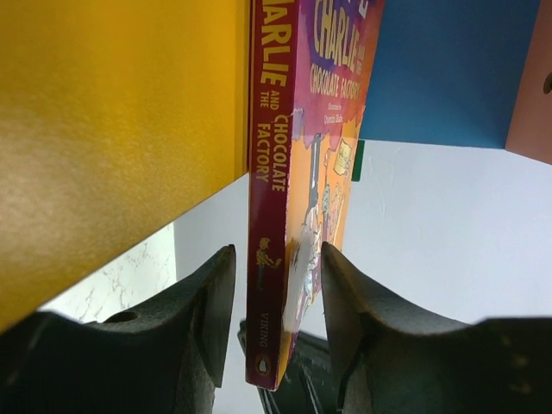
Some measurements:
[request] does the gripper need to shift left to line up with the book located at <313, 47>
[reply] No.
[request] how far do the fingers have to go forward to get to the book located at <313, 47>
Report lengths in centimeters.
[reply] 2.0
